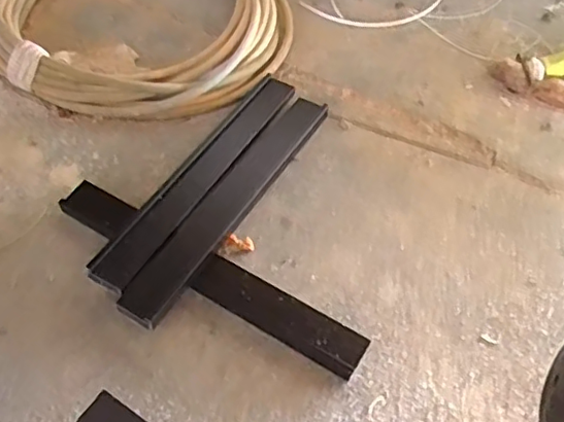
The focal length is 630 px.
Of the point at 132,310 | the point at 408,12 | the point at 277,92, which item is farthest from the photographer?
the point at 408,12

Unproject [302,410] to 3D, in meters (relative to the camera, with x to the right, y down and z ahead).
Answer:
(0.018, 0.186, 0.610)

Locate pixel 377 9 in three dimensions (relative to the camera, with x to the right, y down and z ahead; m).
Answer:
(0.148, -0.314, 0.972)

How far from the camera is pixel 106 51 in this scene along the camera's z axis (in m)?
0.868

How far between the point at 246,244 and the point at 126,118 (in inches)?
9.64

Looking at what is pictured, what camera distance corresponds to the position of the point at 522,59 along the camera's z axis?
0.877m

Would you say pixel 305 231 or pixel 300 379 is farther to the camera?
pixel 305 231

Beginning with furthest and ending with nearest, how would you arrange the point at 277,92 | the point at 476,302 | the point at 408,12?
1. the point at 408,12
2. the point at 277,92
3. the point at 476,302

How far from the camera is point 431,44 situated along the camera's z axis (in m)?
0.923

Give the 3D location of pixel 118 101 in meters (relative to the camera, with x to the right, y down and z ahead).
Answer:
(-0.215, -0.144, 0.802)

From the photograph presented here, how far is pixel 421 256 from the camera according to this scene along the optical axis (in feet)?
2.352

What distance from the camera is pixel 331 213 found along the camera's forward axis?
747 mm

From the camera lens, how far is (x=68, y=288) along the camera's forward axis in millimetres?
656

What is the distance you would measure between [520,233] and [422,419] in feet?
0.846

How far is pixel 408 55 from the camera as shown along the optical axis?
912mm

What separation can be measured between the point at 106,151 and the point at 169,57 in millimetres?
199

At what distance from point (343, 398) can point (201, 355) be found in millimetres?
143

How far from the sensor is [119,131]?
2.611 feet

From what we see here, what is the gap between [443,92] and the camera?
34.28 inches

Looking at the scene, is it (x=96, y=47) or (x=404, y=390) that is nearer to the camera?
(x=404, y=390)

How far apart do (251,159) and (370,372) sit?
0.290 m

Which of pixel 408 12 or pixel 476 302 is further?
pixel 408 12

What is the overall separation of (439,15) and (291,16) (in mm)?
234
